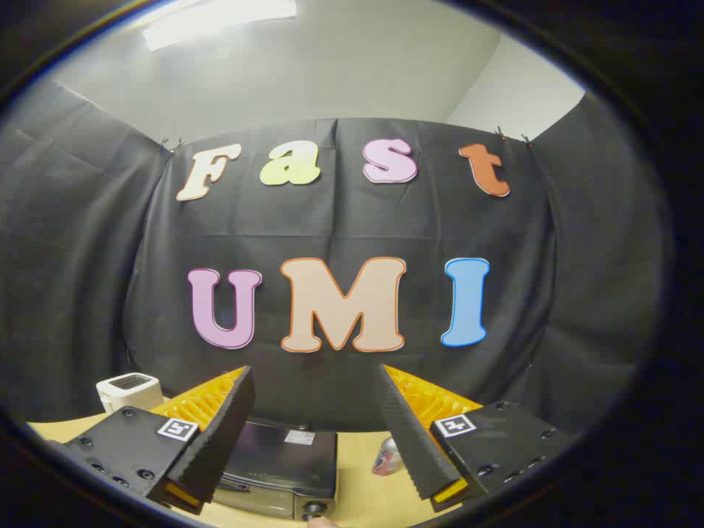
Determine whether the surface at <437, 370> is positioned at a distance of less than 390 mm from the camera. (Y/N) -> N
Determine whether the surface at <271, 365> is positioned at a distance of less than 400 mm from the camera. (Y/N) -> N
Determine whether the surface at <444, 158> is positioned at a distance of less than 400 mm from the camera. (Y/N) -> N
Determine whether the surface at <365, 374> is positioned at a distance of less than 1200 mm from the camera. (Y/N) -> Y
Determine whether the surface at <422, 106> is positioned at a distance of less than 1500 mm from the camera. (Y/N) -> Y
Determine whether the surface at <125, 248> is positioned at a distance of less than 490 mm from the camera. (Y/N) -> N
